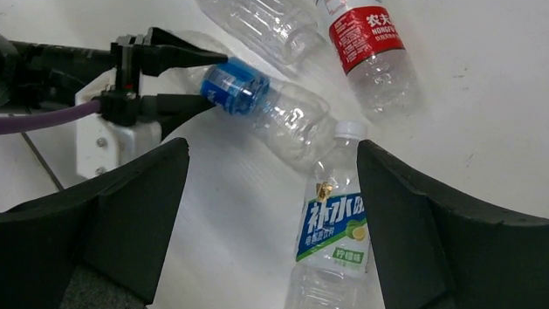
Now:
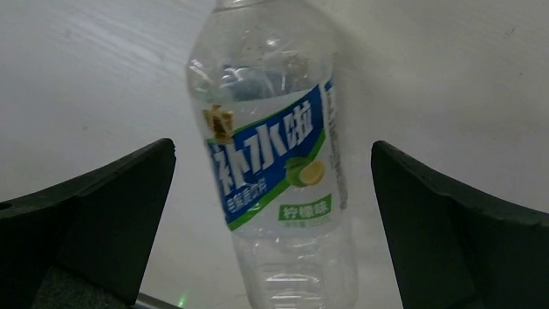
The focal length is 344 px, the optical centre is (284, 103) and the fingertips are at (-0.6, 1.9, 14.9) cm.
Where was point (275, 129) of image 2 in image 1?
[350, 201]
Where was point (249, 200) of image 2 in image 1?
[320, 238]
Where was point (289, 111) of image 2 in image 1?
[359, 194]
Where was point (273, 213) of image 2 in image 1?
[331, 251]
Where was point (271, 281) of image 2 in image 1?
[308, 301]
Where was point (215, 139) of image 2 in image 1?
[317, 199]
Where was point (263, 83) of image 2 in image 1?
[350, 177]
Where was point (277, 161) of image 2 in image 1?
[344, 219]
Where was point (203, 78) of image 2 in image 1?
[321, 169]
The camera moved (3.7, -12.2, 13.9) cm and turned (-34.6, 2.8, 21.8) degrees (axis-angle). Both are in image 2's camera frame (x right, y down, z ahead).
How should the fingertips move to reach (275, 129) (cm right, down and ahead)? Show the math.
Match in image 1: (350, 201)
Lens distortion: small
With the camera's turn undone = (350, 201) rotated by (34.6, -2.8, -21.8) degrees = (326, -38)
Shift in y = -38 - 129 = -167 px
Pixels from centre = -38 - 103 = -141 px
Depth = (focal length * move down - pixels from centre * move ahead) / shift = (344 * (-12.2) - (-141) * 13.9) / (-167) = (-4196.8 - (-1959.9)) / (-167) = -2236.9 / (-167) = 13.4 cm
Right of the camera = (x - centre x) * depth / focal length = (275 - 284) * 13.4 / 344 = -0.4 cm
Down from the camera = (y - centre y) * depth / focal length = (129 - 103) * 13.4 / 344 = 1.0 cm
From the fingertips = (right, down, depth) - fingertips = (-0.4, 1.0, 13.4) - (-0.6, 1.9, 14.9) = (0.2, -0.9, -1.5) cm
Between the fingers? maybe
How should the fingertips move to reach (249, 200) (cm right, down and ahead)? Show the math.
Match in image 1: (320, 238)
Lens distortion: small
With the camera's turn undone = (320, 238) rotated by (34.6, -2.8, -21.8) degrees = (308, 8)
Shift in y = 8 - 200 = -192 px
Pixels from centre = 8 - 103 = -95 px
Depth = (focal length * move down - pixels from centre * move ahead) / shift = (344 * (-12.2) - (-95) * 13.9) / (-192) = (-4196.8 - (-1320.5)) / (-192) = -2876.3 / (-192) = 15.0 cm
Right of the camera = (x - centre x) * depth / focal length = (249 - 284) * 15.0 / 344 = -1.5 cm
Down from the camera = (y - centre y) * depth / focal length = (200 - 103) * 15.0 / 344 = 4.2 cm
From the fingertips = (right, down, depth) - fingertips = (-1.5, 4.2, 15.0) - (-0.6, 1.9, 14.9) = (-0.9, 2.3, 0.1) cm
Between the fingers? maybe
